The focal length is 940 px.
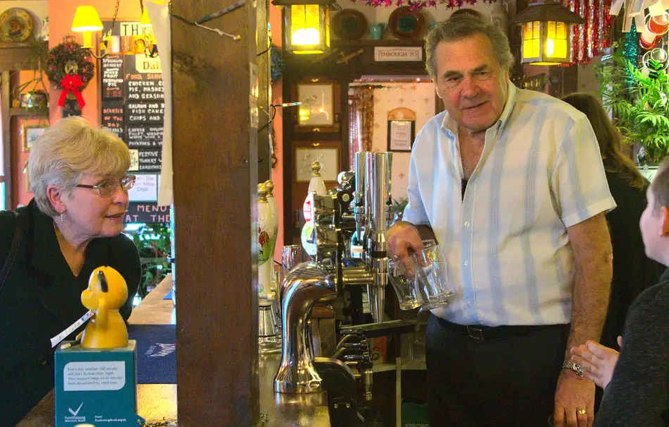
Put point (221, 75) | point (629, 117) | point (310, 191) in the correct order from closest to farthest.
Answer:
point (221, 75) → point (310, 191) → point (629, 117)

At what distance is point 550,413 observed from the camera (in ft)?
7.83

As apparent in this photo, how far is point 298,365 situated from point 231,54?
786 millimetres

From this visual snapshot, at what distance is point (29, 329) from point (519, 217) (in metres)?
1.24

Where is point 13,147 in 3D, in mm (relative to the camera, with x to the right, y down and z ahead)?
(-3559, -728, 10454)

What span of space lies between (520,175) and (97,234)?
107 centimetres

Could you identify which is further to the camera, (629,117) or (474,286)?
(629,117)

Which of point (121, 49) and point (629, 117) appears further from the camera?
point (121, 49)

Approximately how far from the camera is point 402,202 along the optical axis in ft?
14.6

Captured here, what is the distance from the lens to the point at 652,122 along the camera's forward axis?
5.74 m

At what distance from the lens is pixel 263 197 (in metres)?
3.37

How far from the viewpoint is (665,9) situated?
18.6ft

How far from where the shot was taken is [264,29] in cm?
387

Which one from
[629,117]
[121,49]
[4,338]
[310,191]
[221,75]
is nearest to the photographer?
[221,75]

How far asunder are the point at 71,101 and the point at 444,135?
7339 millimetres

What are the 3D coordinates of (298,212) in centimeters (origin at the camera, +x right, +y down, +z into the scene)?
(-34, -1, 885)

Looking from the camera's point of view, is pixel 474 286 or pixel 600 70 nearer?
pixel 474 286

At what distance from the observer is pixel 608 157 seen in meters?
3.11

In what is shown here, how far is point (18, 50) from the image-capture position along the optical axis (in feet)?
33.2

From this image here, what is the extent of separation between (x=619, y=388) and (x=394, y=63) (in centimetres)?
767

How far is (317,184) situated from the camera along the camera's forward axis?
3880mm

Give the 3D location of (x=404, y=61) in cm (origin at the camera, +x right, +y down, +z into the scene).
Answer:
(69, -149, 934)

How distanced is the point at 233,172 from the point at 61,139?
2.03 ft
